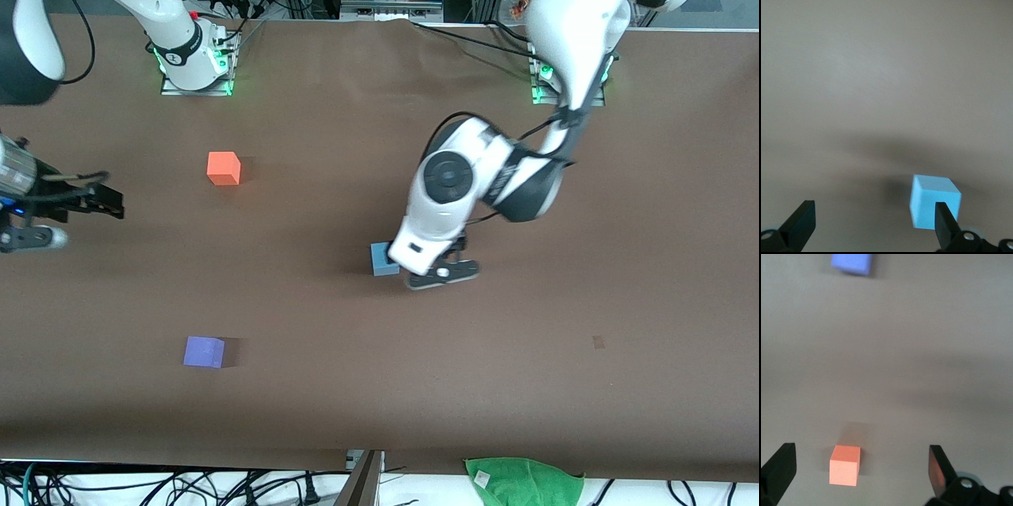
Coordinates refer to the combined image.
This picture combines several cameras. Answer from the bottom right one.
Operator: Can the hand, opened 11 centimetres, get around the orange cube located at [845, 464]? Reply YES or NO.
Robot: YES
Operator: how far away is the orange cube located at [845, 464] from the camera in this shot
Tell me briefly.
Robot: I'd say 49.6 centimetres.
